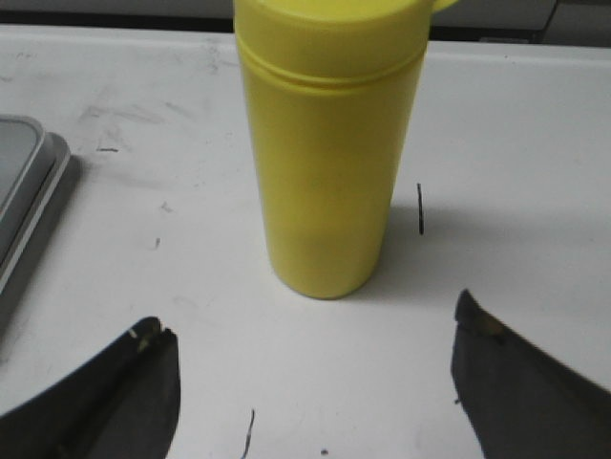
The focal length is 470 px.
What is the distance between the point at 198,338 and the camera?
0.247 meters

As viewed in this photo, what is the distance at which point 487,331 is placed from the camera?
9.7cm

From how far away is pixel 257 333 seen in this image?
24.8cm

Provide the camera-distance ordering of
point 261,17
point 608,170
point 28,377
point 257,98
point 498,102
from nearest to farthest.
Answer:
point 261,17 → point 257,98 → point 28,377 → point 608,170 → point 498,102

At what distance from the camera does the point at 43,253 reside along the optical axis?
27.6 cm

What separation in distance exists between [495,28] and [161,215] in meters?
0.303

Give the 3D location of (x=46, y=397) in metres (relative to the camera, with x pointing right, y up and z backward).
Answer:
(-0.042, -0.029, -0.078)

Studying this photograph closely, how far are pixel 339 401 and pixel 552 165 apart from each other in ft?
0.686

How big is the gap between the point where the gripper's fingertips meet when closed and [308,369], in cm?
12.8

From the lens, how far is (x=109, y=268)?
271 mm

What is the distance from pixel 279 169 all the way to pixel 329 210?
2.8cm

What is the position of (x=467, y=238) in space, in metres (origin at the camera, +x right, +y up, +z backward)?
(0.098, -0.012, -0.281)

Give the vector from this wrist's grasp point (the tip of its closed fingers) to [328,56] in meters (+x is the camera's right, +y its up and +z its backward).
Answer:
(0.004, 0.077, -0.016)

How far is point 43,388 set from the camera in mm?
232

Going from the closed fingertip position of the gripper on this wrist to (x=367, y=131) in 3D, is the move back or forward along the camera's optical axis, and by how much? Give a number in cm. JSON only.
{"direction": "forward", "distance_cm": 3.9}

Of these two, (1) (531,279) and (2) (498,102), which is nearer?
(1) (531,279)

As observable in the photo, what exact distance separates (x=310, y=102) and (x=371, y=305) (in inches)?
5.63

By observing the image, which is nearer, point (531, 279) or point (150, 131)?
point (531, 279)

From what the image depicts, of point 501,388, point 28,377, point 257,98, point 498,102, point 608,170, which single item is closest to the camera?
point 501,388

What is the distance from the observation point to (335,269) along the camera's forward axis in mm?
234

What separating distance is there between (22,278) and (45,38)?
0.232 m

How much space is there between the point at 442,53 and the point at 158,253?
0.270 m

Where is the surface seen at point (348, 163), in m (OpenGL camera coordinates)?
(0.017, 0.019, -0.168)

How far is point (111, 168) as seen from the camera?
315 millimetres

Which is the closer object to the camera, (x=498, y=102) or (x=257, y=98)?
(x=257, y=98)

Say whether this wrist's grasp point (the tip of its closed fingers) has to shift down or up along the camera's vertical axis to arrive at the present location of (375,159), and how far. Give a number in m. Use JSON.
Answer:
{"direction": "up", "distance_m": 0.053}

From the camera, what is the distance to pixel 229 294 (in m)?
0.261
